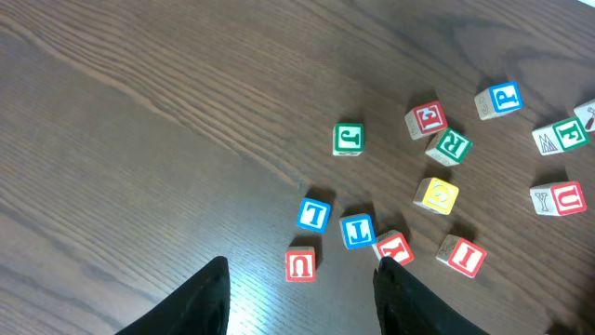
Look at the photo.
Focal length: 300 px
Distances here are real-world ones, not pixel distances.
### What is the distance between point (22,70) and point (480,27), measured point to point? Reply in plain English.
About 56.2 centimeters.

### Between point (206,310) and point (434,127), which is nearer the lens? Reply in plain English.
It's point (206,310).

### Is the gap between the camera and point (194,269) smaller than 60 centimeters? Answer yes or no.
Yes

### In this picture, how far from the camera is point (352,195)? Reply in plain English.
34.3 centimeters, roughly.

### Looking at this photo, what's the depth of point (581,224)? Reply in plain English.
About 33.0 centimeters from the camera.

### i need the depth for point (22,70)
Reply in plain English.
Depth: 37.2 centimeters.

### What's the camera depth reading for point (480,27)? Reply in plain English.
35.7 centimeters from the camera.

